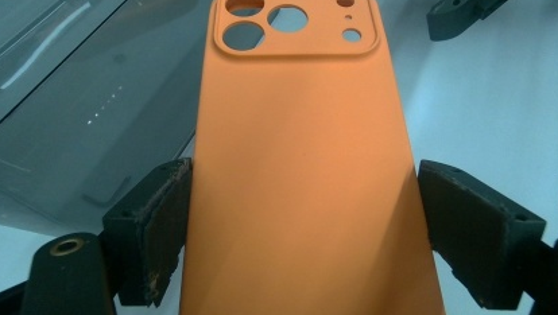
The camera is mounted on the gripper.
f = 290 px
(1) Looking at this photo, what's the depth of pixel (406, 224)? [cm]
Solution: I'd say 8.1 centimeters.
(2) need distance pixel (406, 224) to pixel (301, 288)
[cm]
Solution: ~3.4 centimeters
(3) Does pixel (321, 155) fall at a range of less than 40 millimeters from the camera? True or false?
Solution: False.
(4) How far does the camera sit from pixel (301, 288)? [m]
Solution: The depth is 0.074 meters.
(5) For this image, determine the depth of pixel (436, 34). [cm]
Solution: The camera is 14.2 centimeters from pixel (436, 34).
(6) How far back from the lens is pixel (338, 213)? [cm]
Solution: Approximately 8.2 centimeters.
